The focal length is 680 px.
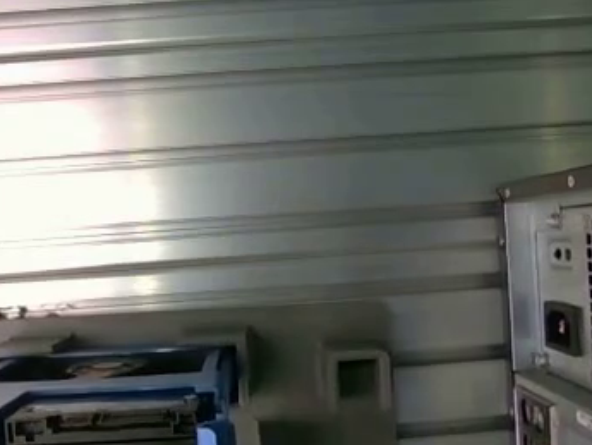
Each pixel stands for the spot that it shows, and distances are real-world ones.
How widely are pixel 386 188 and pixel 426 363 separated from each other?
3.90 inches

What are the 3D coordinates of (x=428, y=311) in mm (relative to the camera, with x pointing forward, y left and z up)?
(376, -73, -49)

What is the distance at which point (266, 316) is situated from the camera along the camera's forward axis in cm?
36.5

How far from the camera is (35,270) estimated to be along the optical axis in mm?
362

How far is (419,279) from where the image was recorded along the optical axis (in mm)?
377

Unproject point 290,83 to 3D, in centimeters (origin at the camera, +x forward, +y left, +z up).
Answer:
(37.4, 0.3, 7.6)

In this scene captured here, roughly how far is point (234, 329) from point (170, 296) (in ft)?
0.129

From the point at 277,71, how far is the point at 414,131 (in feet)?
0.269

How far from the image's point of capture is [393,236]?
0.376 metres

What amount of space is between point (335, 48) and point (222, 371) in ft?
0.626

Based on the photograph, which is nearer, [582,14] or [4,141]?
[4,141]

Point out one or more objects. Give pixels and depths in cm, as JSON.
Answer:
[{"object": "disk", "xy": [86, 423], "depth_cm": 21.0}, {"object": "grey fixture plate", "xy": [301, 423], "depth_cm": 36.4}]

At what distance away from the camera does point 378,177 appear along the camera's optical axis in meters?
0.376

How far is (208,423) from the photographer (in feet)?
0.681

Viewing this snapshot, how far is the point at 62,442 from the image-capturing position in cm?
20.9

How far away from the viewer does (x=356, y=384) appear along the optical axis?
1.157 ft
